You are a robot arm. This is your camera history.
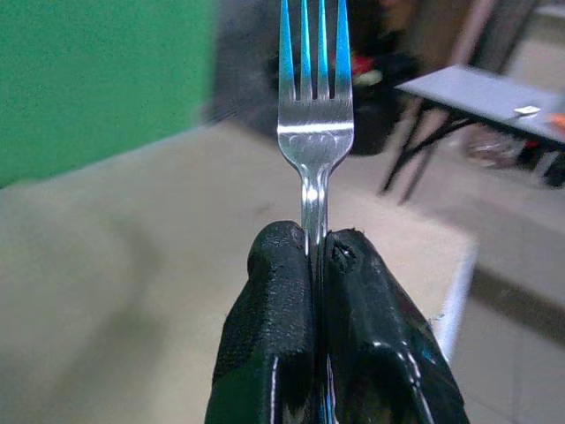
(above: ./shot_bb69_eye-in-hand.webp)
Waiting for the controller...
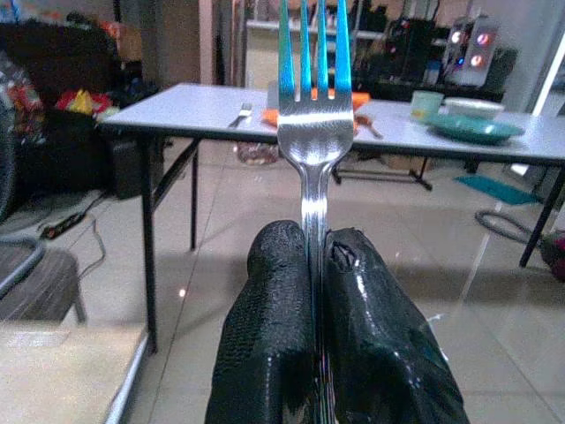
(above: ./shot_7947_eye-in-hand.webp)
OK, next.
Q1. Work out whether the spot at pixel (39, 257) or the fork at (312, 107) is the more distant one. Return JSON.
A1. {"estimate": "spot at pixel (39, 257)"}

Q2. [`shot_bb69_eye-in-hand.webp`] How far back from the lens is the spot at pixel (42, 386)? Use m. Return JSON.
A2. {"estimate_m": 0.198}

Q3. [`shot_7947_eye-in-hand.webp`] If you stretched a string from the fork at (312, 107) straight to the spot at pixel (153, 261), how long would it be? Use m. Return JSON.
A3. {"estimate_m": 0.852}

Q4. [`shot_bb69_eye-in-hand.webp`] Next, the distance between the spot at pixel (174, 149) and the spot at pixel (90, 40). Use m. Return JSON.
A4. {"estimate_m": 0.143}

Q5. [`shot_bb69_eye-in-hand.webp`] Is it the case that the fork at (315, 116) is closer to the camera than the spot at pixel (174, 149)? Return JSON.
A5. {"estimate": true}

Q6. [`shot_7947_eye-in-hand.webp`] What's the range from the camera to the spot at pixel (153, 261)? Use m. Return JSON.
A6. {"estimate_m": 0.887}

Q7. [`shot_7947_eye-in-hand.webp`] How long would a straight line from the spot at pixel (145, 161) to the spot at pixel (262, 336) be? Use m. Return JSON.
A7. {"estimate_m": 0.785}

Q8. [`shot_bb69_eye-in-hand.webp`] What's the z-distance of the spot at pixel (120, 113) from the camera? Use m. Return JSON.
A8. {"estimate_m": 0.364}

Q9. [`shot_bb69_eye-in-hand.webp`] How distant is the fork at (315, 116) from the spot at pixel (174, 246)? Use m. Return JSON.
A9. {"estimate_m": 0.217}

